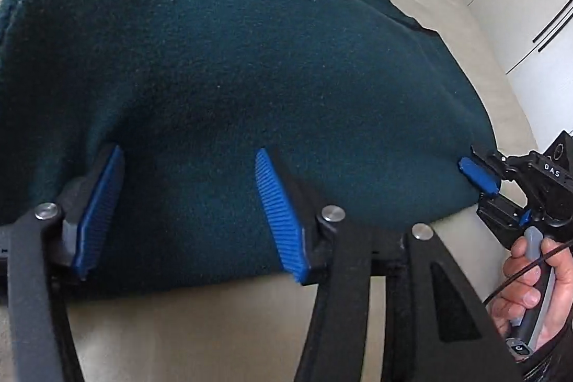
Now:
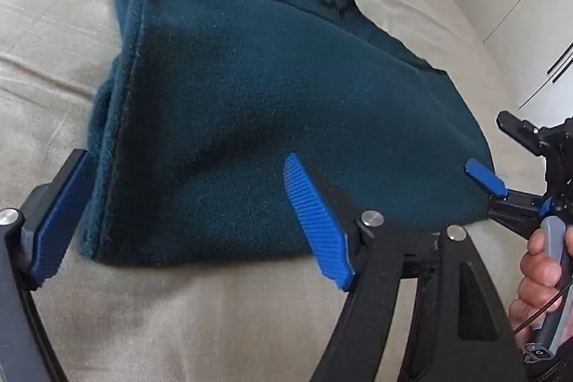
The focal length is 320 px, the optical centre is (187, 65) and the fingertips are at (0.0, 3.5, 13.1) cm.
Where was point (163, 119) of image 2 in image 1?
[56, 96]
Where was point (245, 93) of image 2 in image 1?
[179, 60]
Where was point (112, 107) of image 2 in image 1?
out of view
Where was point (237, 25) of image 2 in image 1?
out of view
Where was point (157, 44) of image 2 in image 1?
out of view
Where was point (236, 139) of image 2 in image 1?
[152, 127]
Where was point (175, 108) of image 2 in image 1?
[69, 80]
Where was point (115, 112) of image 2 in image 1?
out of view
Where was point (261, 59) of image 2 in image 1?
[208, 12]
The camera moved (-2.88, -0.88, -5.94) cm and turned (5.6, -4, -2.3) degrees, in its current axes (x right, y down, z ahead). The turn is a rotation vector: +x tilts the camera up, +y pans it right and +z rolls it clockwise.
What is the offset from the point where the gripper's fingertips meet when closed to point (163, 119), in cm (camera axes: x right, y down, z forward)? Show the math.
Same point in image 1: (56, 96)
Lens distortion: small
Without the rotation = (56, 96) rotated by (-5.6, 4, 2.3) degrees = (78, 122)
Parallax in x = 78 - 163 = -85 px
Pixels from centre = 78 - 187 = -109 px
Depth = (focal length × move right - pixels from centre × move ahead) / parallax = (320 × (-2.88) - (-109) × (-5.94)) / (-85) = (-921.6 - 647.46) / (-85) = -1569.06 / (-85) = 18.5 cm
Right of the camera = (x - centre x) × depth / focal length = (163 - 187) × 18.5 / 320 = -1.4 cm
Down from the camera = (y - centre y) × depth / focal length = (119 - 65) × 18.5 / 320 = 3.1 cm
Offset = (right, down, depth) - fingertips = (-1.4, 3.1, 18.5) - (0.0, 3.5, 13.1) = (-1.4, -0.4, 5.4) cm
Is that point where the fingertips would close? no
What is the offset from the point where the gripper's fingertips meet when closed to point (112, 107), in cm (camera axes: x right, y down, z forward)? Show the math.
Same point in image 1: out of view, so can't triangulate
Depth ≈ 16.5 cm
Right of the camera = (x - centre x) × depth / focal length = (112 - 187) × 16.5 / 320 = -3.9 cm
Down from the camera = (y - centre y) × depth / focal length = (107 - 65) × 16.5 / 320 = 2.2 cm
Offset = (right, down, depth) - fingertips = (-3.9, 2.2, 16.5) - (0.0, 3.5, 13.1) = (-3.9, -1.3, 3.4) cm
Is that point where the fingertips would close? no
